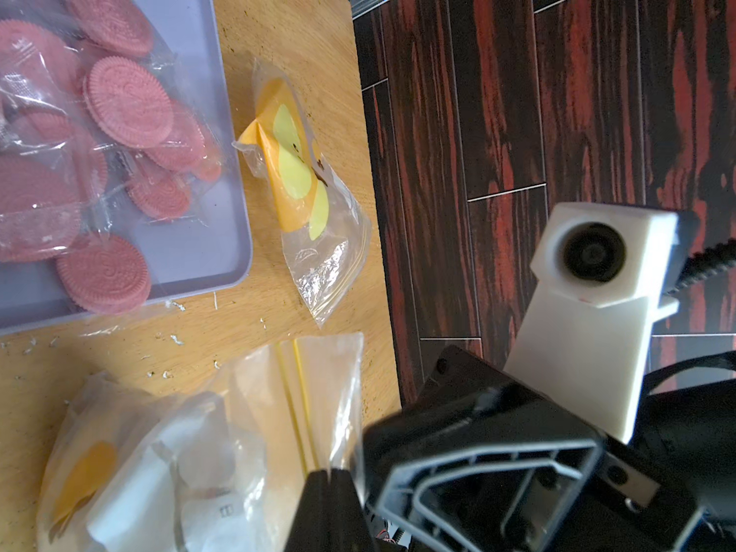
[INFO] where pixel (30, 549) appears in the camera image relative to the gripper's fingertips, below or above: below
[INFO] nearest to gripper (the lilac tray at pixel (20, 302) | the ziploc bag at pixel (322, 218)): the lilac tray
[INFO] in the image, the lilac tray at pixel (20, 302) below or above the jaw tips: above
